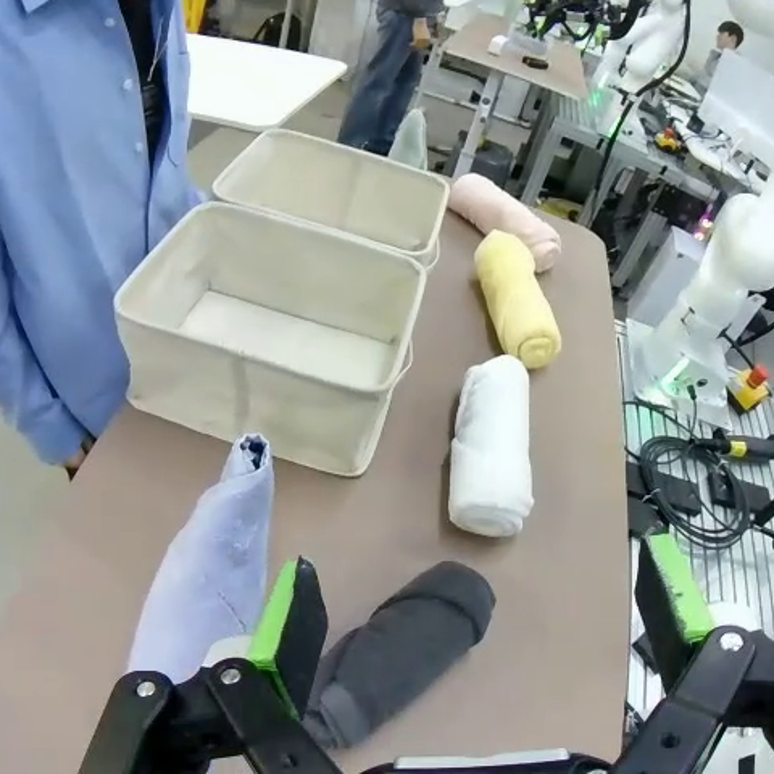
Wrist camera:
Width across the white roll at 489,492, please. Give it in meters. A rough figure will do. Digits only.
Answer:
0.08
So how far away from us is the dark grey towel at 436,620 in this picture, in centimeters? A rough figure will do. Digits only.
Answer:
46
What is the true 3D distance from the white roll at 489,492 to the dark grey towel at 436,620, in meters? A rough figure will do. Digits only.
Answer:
0.15
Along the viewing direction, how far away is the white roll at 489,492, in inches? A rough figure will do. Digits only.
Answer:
22
